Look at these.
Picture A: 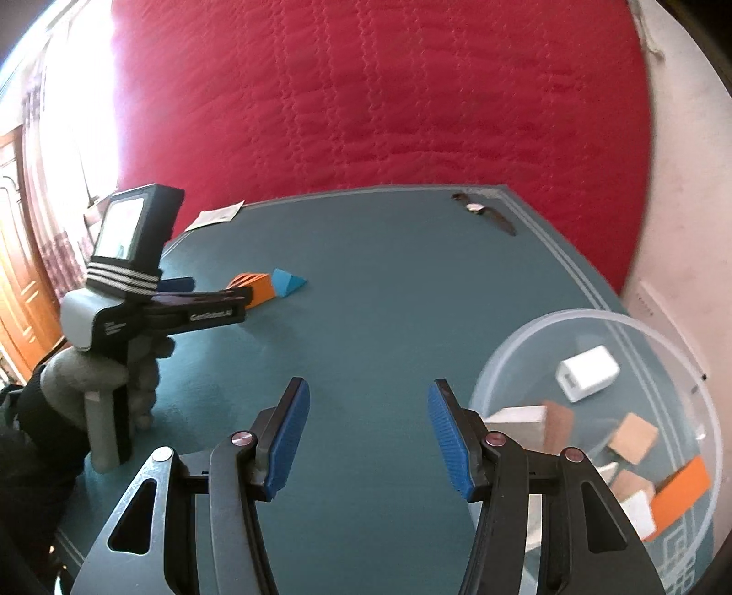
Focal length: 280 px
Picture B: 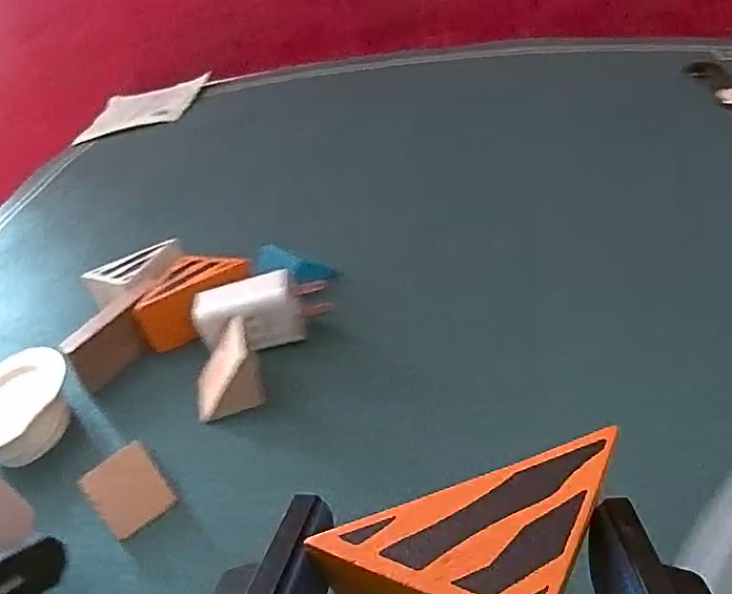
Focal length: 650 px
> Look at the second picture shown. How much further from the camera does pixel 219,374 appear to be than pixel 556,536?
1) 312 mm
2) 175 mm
2
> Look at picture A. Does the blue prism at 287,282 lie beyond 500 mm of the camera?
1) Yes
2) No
2
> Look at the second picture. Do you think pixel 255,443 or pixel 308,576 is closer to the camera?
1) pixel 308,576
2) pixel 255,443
1
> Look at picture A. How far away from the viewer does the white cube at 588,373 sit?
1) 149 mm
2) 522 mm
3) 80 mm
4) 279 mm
1
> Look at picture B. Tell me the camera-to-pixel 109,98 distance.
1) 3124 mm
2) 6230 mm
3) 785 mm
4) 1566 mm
3
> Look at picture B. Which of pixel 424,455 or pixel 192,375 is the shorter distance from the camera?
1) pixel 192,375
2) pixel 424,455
2
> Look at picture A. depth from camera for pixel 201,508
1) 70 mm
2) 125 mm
2
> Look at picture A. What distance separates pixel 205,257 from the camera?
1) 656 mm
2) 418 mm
2
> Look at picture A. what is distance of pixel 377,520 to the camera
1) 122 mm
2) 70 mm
1
